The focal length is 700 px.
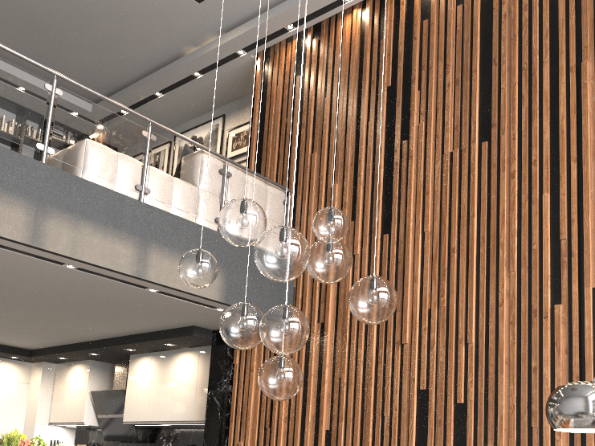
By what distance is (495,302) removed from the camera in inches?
207

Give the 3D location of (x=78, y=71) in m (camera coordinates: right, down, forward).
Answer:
(-2.69, -1.81, 9.17)

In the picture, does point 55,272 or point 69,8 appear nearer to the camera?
point 55,272

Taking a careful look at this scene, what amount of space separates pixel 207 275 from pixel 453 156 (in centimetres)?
324

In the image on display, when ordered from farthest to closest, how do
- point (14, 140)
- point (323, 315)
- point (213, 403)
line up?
point (213, 403), point (323, 315), point (14, 140)

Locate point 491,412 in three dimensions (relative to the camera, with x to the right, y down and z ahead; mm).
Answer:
(1424, 1373, 4965)

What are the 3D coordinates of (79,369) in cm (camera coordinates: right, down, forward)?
(-285, 189, 905)

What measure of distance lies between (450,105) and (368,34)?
53.3 inches

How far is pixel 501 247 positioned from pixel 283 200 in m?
2.38

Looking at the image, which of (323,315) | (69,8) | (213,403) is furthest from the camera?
(69,8)

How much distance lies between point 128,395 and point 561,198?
540 cm

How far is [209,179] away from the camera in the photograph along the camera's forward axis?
248 inches

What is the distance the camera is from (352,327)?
6.09 metres

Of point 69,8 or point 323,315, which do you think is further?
point 69,8

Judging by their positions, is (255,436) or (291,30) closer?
(255,436)

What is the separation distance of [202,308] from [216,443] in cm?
141

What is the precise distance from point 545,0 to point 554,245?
2.00m

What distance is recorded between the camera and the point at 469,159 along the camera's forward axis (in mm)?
5846

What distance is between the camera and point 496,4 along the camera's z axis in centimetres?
614

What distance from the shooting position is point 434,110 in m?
6.25

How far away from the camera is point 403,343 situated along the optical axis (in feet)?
18.6

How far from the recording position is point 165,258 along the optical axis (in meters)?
5.65

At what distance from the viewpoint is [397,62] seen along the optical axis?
22.1 ft
